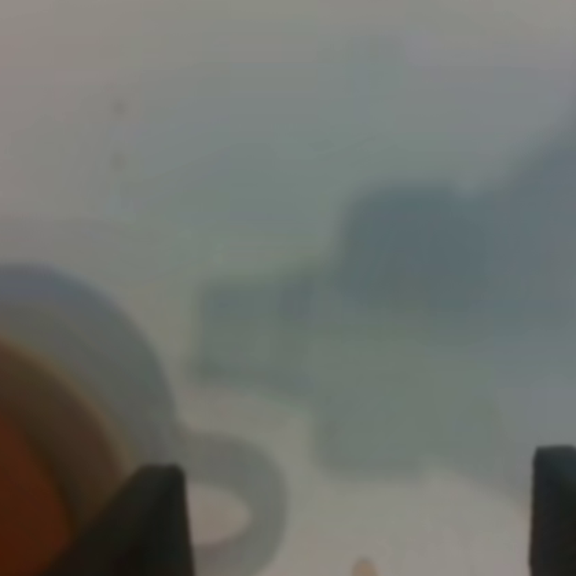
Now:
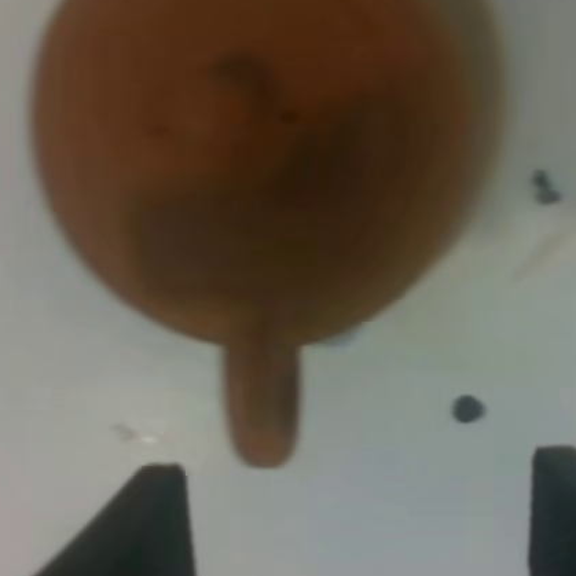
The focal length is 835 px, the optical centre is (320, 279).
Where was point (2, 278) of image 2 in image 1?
out of view
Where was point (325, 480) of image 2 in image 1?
out of view
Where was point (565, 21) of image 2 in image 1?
[240, 482]
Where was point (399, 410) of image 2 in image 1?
out of view
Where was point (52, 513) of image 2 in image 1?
out of view
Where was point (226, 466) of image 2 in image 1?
out of view
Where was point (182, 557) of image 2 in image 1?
on the gripper
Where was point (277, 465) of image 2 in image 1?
out of view
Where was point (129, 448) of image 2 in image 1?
out of view
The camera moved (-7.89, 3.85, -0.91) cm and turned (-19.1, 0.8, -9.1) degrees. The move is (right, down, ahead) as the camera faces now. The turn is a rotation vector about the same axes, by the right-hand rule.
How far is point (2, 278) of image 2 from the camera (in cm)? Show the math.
Same point in image 1: out of view, so can't triangulate
Depth ≈ 21.8 cm
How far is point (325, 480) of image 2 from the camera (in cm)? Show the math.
Same point in image 1: out of view, so can't triangulate
Depth ≈ 22.4 cm
